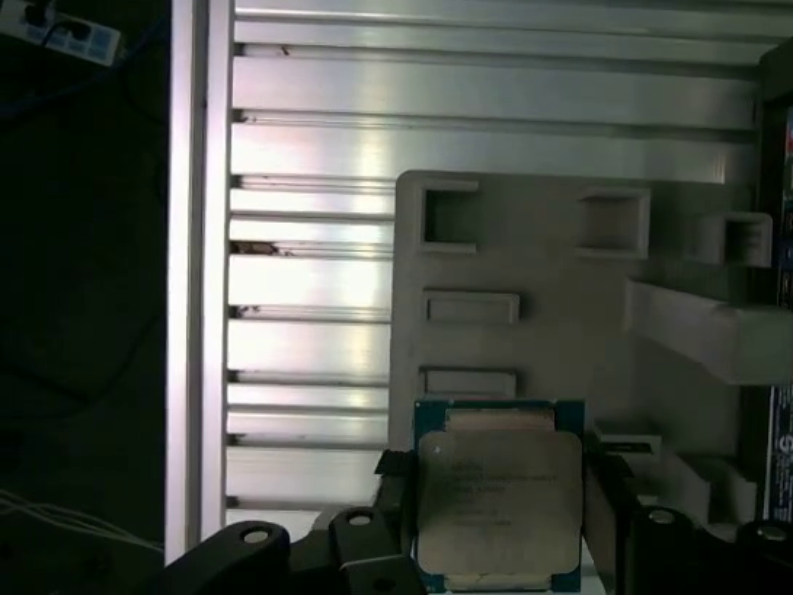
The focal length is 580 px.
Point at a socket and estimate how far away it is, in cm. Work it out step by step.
Pixel: (102, 45)
Edges: (53, 50), (64, 14)
Span in the image = √((64 - 53)² + (50 - 14)²) = 38 px
True span ≈ 7.3 cm
Depth = focal length × true span / span in the image = 580 × 7.3 / 38 = 111.4 cm
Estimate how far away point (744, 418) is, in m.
0.35
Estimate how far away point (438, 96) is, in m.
0.35
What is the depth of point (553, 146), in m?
0.35
